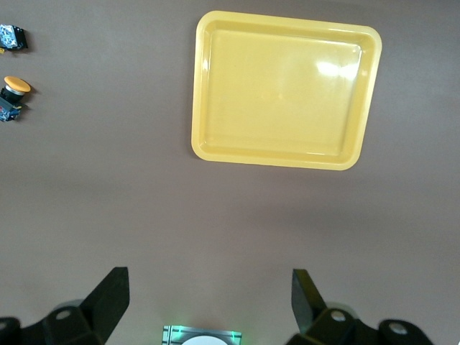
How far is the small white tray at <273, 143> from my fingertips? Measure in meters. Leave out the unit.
can't see any small white tray
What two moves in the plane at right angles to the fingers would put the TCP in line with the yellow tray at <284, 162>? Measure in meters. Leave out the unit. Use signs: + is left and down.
(-0.119, -0.037)
